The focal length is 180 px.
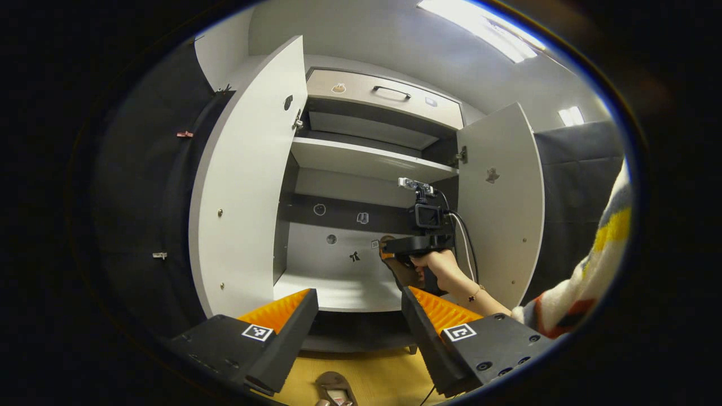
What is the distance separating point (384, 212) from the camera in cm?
72.9

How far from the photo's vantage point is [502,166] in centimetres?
30.8

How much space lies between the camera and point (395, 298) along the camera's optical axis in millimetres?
499

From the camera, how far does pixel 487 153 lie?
1.174 feet

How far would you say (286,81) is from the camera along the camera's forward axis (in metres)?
0.233

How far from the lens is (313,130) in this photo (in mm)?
684

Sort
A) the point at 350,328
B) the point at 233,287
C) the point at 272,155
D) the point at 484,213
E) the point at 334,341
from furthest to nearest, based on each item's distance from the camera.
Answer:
the point at 350,328
the point at 334,341
the point at 484,213
the point at 272,155
the point at 233,287

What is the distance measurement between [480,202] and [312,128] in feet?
2.222

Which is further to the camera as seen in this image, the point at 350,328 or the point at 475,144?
the point at 350,328

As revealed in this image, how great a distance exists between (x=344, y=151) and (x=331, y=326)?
71.5cm

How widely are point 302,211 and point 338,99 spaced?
47.1cm

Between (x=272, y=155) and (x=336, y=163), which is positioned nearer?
(x=272, y=155)

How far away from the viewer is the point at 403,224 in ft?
2.435

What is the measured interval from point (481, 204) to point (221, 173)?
506 mm

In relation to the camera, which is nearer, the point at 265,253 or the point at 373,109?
the point at 265,253

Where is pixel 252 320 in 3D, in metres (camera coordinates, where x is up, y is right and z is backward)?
(-0.082, -0.068, -0.077)

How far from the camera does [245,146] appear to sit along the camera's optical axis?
191 mm

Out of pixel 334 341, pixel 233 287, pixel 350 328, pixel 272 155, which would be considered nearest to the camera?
pixel 233 287

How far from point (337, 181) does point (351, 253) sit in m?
0.328

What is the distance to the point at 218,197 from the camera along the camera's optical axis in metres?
0.155

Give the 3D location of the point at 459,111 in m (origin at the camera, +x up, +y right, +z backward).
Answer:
(0.398, 0.366, -0.500)

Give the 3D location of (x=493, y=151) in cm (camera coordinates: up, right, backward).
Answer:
(15.5, 32.9, -33.5)

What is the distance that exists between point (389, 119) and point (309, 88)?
10.98 inches
